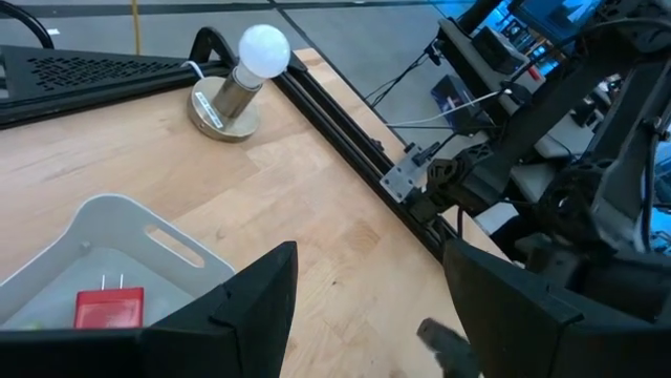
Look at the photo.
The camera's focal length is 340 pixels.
- the red block at x=108, y=309 distance to camera (cm): 26.6
- depth of the spot at x=108, y=213 (cm): 27.1
- more remote of the spot at x=144, y=213 and the spot at x=613, y=135: spot at x=613, y=135
- deeper object, the spot at x=332, y=18 vs the spot at x=494, y=286: spot at x=332, y=18
- the red block at x=108, y=309–the spot at x=613, y=135 distance (cm): 47.9
- nearer to lens (the spot at x=372, y=323 / the spot at x=168, y=258): spot at x=168, y=258
